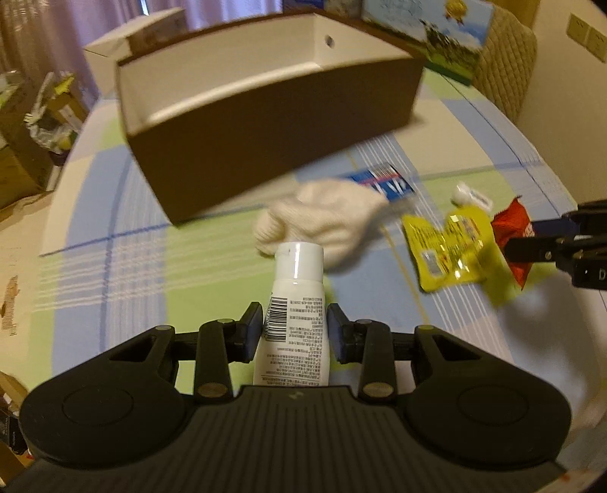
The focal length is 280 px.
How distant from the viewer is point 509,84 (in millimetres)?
616

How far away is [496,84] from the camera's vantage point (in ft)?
2.035

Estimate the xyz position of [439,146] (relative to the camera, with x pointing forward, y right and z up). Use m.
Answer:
(0.342, 0.198, 0.131)

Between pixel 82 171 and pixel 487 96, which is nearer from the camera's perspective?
pixel 82 171

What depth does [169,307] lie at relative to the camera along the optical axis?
228mm

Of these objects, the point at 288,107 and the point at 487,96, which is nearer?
the point at 288,107

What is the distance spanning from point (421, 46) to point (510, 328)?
55.7 cm

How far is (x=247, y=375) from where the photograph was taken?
196 mm

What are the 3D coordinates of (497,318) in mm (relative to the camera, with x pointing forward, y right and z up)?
(213, 192, -74)

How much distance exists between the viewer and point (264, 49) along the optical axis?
39.4 centimetres

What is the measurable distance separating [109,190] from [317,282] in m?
0.306

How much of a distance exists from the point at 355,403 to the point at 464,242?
0.786 ft

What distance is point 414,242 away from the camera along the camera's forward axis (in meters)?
0.249

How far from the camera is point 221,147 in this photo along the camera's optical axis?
0.229m

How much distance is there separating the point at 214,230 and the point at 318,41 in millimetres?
394

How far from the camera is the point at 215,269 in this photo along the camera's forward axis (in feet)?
0.817

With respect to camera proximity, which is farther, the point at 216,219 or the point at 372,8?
the point at 372,8

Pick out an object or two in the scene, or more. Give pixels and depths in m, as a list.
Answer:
- white tube [294, 303]: 0.142 m
- brown open box [265, 125]: 0.236 m
- yellow pouch [444, 250]: 0.242 m
